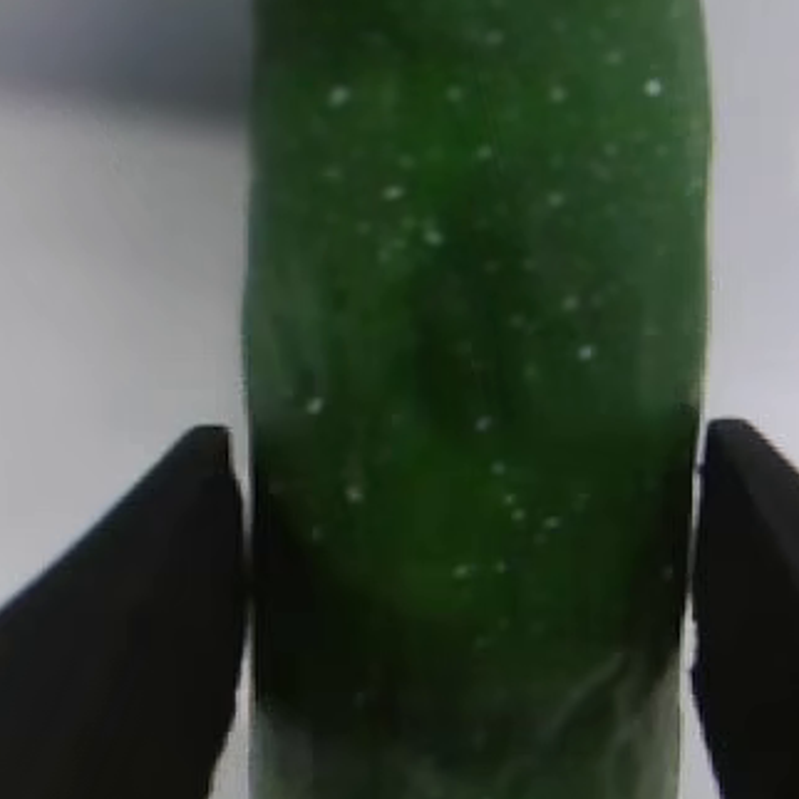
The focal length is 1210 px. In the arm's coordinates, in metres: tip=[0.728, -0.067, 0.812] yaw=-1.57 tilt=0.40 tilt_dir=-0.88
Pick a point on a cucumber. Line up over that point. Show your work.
Cucumber: pixel (472, 246)
Going straight down, the gripper lands at: (465, 507)
Offset right in the picture: about -0.006 m
Offset up in the picture: about 0.031 m
Picture right, in the arm's axes = (cos(yaw), sin(yaw)) = (cos(-1.57), sin(-1.57)) = (0.001, -1.000)
Picture up, in the arm's axes = (-sin(yaw), cos(yaw)) = (1.000, 0.001)
Move = offset right * picture right + offset up * picture up = -0.006 * (0.001, -1.000) + 0.031 * (1.000, 0.001) = (0.031, 0.006) m
Target = tip + move = (0.728, -0.067) + (0.031, 0.006) = (0.759, -0.061) m
Distance to move = sqrt(0.031^2 + 0.006^2) = 0.032 m
Already lined up (within 0.02 m)? 0.032 >= 0.02, so no
